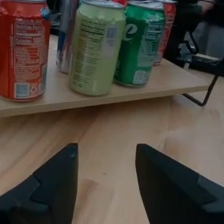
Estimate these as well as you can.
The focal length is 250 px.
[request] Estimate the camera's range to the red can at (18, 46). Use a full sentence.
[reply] From where the picture was taken, the red can at (18, 46) is about 26.0 centimeters away.
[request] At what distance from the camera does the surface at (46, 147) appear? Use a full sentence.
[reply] In this image, the depth of the surface at (46, 147) is roughly 31.2 centimeters.
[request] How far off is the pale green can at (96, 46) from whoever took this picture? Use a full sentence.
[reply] Relative to the camera, the pale green can at (96, 46) sits at a depth of 31.2 centimeters.
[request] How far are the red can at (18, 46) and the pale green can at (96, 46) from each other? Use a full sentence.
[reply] In the real scene, the red can at (18, 46) and the pale green can at (96, 46) are separated by 9.7 centimeters, point to point.
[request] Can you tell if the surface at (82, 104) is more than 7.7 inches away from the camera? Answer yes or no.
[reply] Yes
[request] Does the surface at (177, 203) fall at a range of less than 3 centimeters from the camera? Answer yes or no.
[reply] No
